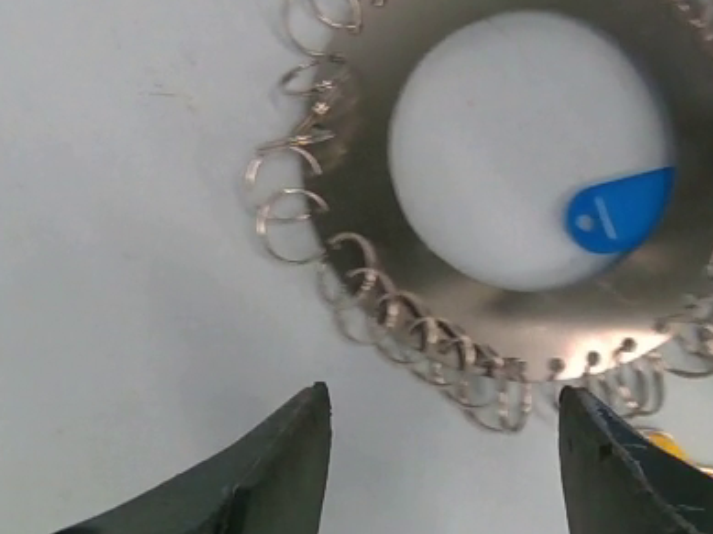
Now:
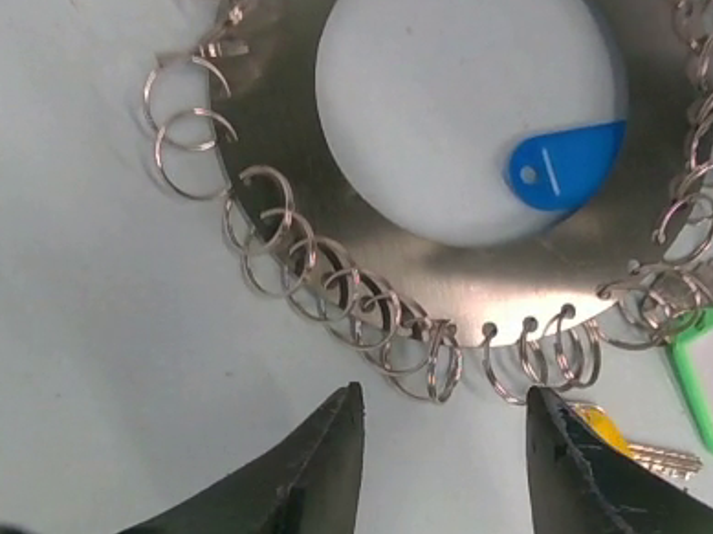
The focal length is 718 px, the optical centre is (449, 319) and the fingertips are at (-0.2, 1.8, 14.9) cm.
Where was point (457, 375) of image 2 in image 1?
[528, 407]
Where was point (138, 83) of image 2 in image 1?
[241, 170]
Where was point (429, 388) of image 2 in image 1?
[501, 419]
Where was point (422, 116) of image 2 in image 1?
[485, 177]
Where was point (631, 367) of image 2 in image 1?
[694, 395]
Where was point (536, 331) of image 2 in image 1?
[599, 364]
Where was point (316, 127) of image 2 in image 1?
[391, 195]
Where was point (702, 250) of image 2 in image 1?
out of view
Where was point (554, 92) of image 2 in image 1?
[605, 146]
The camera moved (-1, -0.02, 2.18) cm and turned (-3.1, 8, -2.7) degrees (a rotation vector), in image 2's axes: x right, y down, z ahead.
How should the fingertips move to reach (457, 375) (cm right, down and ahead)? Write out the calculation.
Match in image 1: (528, 407)
Lens distortion: small
Without the rotation = (528, 407) rotated by (3.1, -8, 2.7) degrees = (424, 369)
Parallax in x = 424 - 457 = -33 px
Pixels from centre = 424 - 449 = -25 px
Depth = (focal length · move right - pixels from centre · move ahead) / parallax = (718 · (-1) - (-25) · 2.18) / (-33) = (-718 - (-54.5)) / (-33) = -663.5 / (-33) = 20.1 cm
Right of the camera = (x - centre x) · depth / focal length = (457 - 449) · 20.1 / 718 = 0.2 cm
Down from the camera = (y - centre y) · depth / focal length = (375 - 319) · 20.1 / 718 = 1.6 cm
From the fingertips = (right, down, depth) - fingertips = (0.2, 1.6, 20.1) - (-0.2, 1.8, 14.9) = (0.4, -0.2, 5.2) cm
Between the fingers? no
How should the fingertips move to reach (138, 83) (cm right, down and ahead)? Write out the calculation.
Match in image 1: (241, 170)
Lens distortion: small
Without the rotation = (241, 170) rotated by (3.1, -8, 2.7) degrees = (132, 107)
Parallax in y = 107 - 83 = 24 px
Pixels from centre = 107 - 319 = -212 px
Depth = (focal length · move down - pixels from centre · move ahead) / parallax = (718 · (-0.02) - (-212) · 2.18) / 24 = (-14.36 - (-462.16)) / 24 = 447.8 / 24 = 18.7 cm
Right of the camera = (x - centre x) · depth / focal length = (138 - 449) · 18.7 / 718 = -8.1 cm
Down from the camera = (y - centre y) · depth / focal length = (83 - 319) · 18.7 / 718 = -6.1 cm
From the fingertips = (right, down, depth) - fingertips = (-8.1, -6.1, 18.7) - (-0.2, 1.8, 14.9) = (-7.9, -7.9, 3.8) cm
Between the fingers? no
